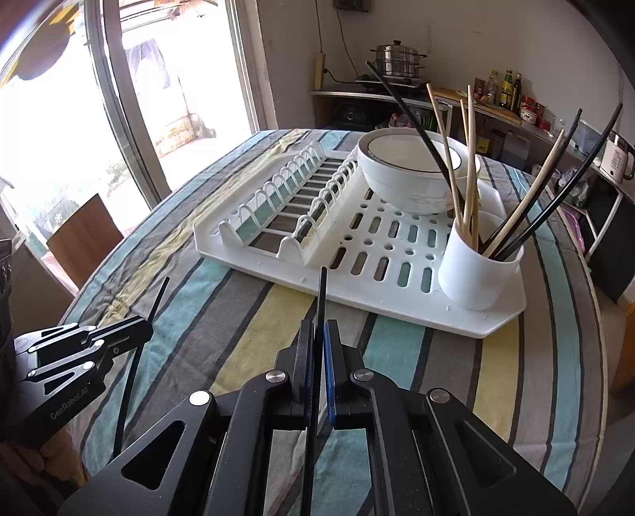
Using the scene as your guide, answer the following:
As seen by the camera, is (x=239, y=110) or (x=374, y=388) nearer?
(x=374, y=388)

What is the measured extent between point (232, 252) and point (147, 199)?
89.0cm

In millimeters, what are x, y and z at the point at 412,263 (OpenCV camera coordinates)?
(97, -3, 230)

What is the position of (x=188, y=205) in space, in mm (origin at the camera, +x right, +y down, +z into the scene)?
(-219, -105, 371)

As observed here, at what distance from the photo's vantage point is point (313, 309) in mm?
216

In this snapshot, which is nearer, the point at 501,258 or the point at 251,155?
the point at 501,258

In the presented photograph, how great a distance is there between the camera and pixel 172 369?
18.4 centimetres

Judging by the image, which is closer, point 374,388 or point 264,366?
point 374,388

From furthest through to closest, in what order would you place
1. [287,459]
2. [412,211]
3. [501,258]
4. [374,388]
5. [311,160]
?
[311,160], [412,211], [501,258], [287,459], [374,388]

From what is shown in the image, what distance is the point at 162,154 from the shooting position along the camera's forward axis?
273.3 cm

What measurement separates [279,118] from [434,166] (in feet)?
3.468

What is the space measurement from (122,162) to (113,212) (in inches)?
8.16

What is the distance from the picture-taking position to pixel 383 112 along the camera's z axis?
112.5 centimetres

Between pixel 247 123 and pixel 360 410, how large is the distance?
1374mm

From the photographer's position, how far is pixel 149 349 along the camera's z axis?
0.198 meters

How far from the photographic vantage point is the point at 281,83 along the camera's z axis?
0.942 meters

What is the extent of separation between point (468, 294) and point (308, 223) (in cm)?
18.4

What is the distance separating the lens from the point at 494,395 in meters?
0.139

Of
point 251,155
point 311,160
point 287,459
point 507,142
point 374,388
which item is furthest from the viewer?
point 507,142

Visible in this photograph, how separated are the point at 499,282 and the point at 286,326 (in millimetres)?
184

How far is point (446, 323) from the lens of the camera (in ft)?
0.568

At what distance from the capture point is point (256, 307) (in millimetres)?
224

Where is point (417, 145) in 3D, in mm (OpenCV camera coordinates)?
(139, -164, 284)
